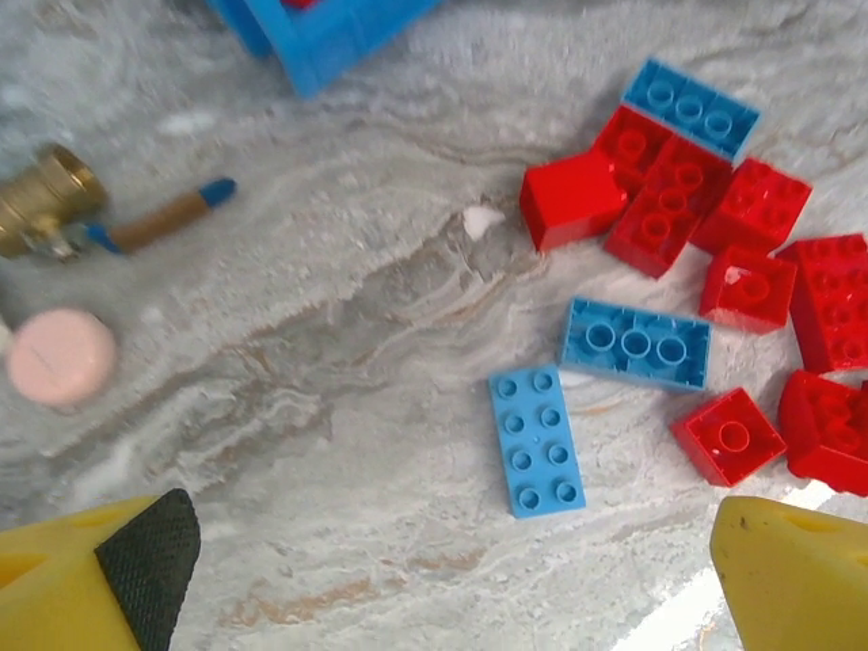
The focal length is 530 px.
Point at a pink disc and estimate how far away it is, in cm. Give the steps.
Pixel: (61, 358)
Edge pixels: (12, 339), (110, 375)
Size in pixels = √((110 - 12)² + (375 - 339)²) = 104 px
Real size ≈ 4.9 cm
Distance from the camera = focal length · real size / size in pixels = 530 · 4.9 / 104 = 25.0 cm
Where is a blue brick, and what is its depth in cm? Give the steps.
Pixel: (625, 345)
Edge pixels: (564, 332), (706, 359)
Size in pixels = √((706 - 564)² + (359 - 332)²) = 145 px
Real size ≈ 6.4 cm
Distance from the camera = focal length · real size / size in pixels = 530 · 6.4 / 145 = 23.4 cm
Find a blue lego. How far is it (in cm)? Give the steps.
Pixel: (544, 480)
Edge pixels: (521, 369), (550, 513)
Size in pixels = √((550 - 521)² + (513 - 369)²) = 147 px
Real size ≈ 6.3 cm
Distance from the camera = focal length · real size / size in pixels = 530 · 6.3 / 147 = 22.7 cm
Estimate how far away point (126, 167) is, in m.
0.300
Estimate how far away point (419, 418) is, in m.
0.259
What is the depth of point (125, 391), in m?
0.270
